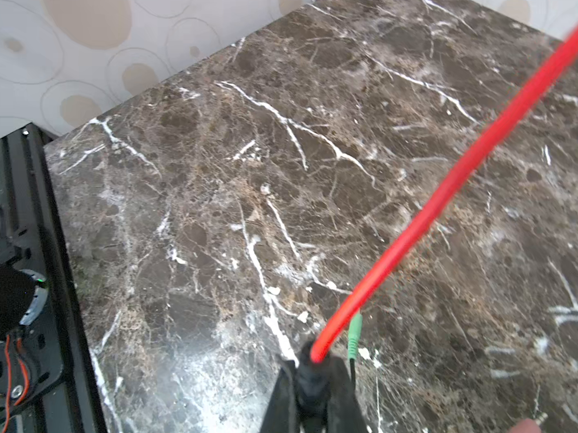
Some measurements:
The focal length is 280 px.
direct distance the surface at (x=467, y=259)–the surface at (x=75, y=416) - 38.9 cm
direct distance the surface at (x=181, y=235)–the surface at (x=282, y=192) - 12.6 cm
direct distance the surface at (x=12, y=371)–the surface at (x=361, y=398) - 32.3 cm
sensor-to-surface at (x=326, y=394) distance - 7.6 cm
the surface at (x=361, y=398) camera depth - 22.5 cm
the surface at (x=181, y=235) depth value - 33.5 cm
the surface at (x=75, y=416) z-depth - 26.7 cm
lens-to-surface at (x=282, y=192) distance - 33.6 cm
